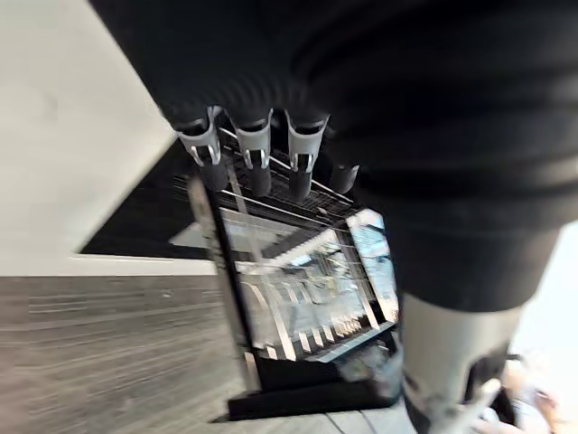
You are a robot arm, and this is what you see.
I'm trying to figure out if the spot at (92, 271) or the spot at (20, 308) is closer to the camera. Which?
the spot at (20, 308)

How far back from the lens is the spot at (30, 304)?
49.6 cm

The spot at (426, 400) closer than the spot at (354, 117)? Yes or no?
no

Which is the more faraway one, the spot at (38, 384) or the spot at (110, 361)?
the spot at (110, 361)

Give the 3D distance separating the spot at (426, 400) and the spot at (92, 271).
69.7 cm

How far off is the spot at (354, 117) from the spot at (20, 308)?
68.2 cm

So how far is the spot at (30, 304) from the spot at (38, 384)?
14.0 cm

